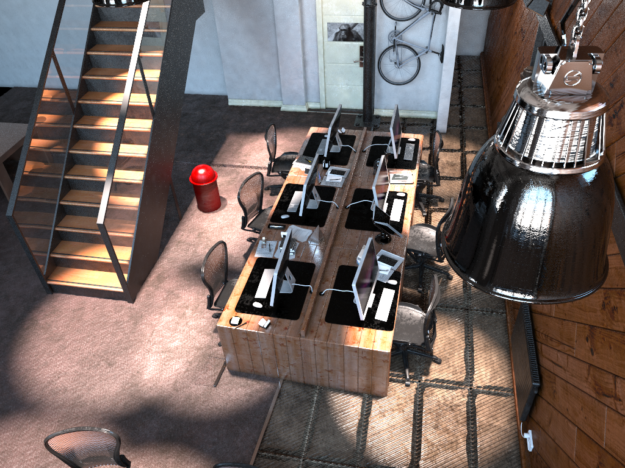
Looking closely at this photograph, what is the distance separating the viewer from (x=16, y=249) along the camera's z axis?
7.66 metres

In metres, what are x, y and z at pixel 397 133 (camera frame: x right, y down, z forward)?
(1.20, -1.41, 7.61)

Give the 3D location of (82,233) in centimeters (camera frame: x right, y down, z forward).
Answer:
(-294, 0, 691)

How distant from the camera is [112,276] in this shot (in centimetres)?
683

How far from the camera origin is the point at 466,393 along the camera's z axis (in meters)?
5.54

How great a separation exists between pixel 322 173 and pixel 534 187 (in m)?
6.24

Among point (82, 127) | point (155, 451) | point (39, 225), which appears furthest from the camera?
point (82, 127)

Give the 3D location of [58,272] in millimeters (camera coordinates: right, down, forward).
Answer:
(-3250, 497, 6936)

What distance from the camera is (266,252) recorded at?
6.24m

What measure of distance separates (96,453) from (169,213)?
14.0ft

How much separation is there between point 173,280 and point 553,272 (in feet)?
20.4

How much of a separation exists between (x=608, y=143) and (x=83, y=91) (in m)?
6.37

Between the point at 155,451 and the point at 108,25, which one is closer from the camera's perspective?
the point at 155,451

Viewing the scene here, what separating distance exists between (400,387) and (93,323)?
3.70m

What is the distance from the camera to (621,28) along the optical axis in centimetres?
351

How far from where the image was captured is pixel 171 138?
745 cm

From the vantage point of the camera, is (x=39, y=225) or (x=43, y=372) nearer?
(x=43, y=372)

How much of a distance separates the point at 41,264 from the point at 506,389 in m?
5.63

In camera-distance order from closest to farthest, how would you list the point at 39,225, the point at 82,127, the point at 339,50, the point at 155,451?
the point at 155,451
the point at 39,225
the point at 82,127
the point at 339,50

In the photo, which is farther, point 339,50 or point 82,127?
point 339,50

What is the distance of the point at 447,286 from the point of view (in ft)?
22.0

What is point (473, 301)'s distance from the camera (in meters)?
6.50

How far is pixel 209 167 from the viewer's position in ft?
25.7
